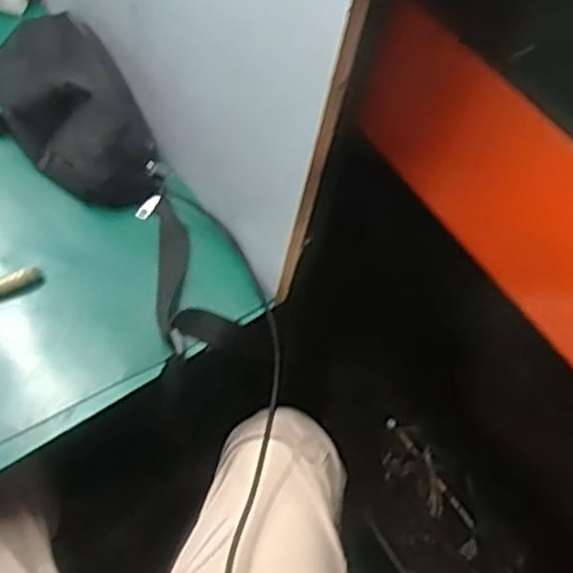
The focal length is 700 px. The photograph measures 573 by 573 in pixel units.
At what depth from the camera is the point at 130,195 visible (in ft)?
2.419

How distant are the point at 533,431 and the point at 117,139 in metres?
0.838

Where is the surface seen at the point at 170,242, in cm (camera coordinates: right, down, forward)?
(-12.4, -4.8, 73.7)

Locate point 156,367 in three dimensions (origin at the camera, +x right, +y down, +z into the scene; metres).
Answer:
(-0.122, 0.074, 0.655)

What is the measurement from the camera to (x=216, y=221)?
2.472ft

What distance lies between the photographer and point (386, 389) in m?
1.241

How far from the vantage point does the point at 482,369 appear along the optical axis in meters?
1.213

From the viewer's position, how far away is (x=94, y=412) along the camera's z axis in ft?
2.082

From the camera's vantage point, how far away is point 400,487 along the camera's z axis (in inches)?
48.25

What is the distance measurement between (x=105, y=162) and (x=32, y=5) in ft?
1.103

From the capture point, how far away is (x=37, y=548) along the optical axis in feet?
2.155

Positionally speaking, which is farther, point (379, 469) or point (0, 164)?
point (379, 469)

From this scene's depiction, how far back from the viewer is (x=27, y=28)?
31.13 inches

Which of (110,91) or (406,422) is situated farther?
(406,422)

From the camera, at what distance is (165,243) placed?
2.408 feet

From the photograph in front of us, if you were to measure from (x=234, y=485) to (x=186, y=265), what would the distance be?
0.723ft

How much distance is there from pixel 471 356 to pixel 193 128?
2.254 feet

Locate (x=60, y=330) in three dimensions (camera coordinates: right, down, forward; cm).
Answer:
(-22.2, 4.2, 67.6)

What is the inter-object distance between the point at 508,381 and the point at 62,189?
802mm

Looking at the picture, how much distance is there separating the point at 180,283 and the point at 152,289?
0.029m

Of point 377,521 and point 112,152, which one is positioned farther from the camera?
point 377,521
